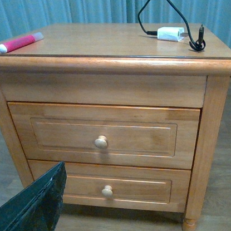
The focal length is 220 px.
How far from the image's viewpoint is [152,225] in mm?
623

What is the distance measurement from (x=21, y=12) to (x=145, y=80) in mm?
1464

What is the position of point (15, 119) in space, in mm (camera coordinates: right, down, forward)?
(-201, 8, 464)

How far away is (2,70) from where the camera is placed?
0.41 metres

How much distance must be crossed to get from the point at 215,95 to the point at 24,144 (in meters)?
0.40

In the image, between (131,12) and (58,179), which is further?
(131,12)

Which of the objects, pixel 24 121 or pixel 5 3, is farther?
pixel 5 3

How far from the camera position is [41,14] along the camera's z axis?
1491 mm

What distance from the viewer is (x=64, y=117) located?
0.44 m

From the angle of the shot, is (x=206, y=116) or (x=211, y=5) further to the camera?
(x=211, y=5)

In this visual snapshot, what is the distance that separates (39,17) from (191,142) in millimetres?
1443

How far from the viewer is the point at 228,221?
60.8 cm

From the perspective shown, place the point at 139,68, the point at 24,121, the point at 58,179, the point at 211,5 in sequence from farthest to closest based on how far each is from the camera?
the point at 211,5 → the point at 24,121 → the point at 139,68 → the point at 58,179

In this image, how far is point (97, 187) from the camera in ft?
1.74

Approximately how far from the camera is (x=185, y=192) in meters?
0.49

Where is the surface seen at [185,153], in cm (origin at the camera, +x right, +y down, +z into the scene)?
(14.0, 7.7, 43.2)

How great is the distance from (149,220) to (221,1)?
1.28m

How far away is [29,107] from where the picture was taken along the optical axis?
1.453 ft

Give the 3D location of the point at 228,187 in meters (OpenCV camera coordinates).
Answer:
(0.379, 0.243, 0.707)

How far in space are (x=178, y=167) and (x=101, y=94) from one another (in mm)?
222

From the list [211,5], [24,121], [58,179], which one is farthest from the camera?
[211,5]

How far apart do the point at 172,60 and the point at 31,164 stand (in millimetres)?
390

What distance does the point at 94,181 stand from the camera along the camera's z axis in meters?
0.52
